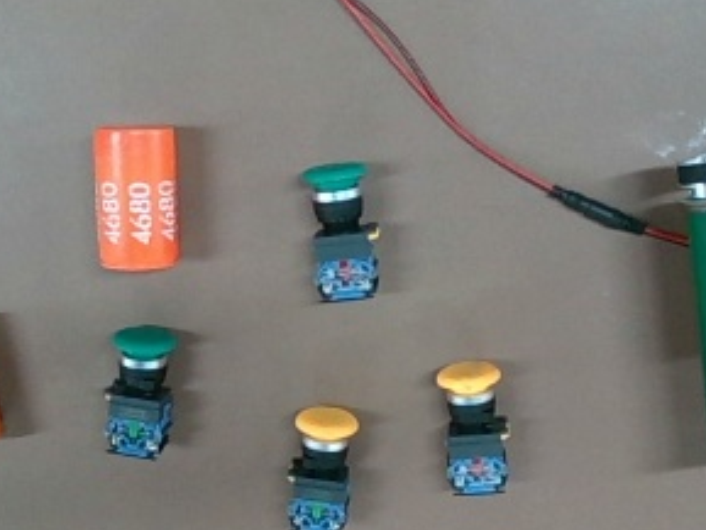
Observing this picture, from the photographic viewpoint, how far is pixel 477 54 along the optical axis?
0.556m

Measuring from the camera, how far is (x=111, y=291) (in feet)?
1.969

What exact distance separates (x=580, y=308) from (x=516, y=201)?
0.252 ft

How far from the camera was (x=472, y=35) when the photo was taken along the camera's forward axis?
55.4cm

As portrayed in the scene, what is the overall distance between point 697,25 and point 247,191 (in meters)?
0.277

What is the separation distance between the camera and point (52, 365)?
0.612 m

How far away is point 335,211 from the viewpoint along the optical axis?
0.552 meters

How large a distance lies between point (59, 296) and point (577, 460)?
0.345 metres

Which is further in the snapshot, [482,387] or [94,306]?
[94,306]

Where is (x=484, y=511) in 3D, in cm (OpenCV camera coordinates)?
(8.6, 16.1, 60.4)

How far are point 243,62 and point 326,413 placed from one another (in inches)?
8.55

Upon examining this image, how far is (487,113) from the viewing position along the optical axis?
1.841 feet

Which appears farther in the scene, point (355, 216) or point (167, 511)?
point (167, 511)

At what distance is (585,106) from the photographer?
0.555m

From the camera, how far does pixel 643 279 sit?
0.569m

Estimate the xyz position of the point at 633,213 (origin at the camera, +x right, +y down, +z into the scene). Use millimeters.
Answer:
(167, -30, 563)

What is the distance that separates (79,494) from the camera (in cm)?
62.5

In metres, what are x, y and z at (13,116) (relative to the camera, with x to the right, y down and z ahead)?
(-0.206, -0.090, 0.585)

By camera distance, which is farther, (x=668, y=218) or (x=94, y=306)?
(x=94, y=306)

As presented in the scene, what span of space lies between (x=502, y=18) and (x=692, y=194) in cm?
14.9

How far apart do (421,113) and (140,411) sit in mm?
248
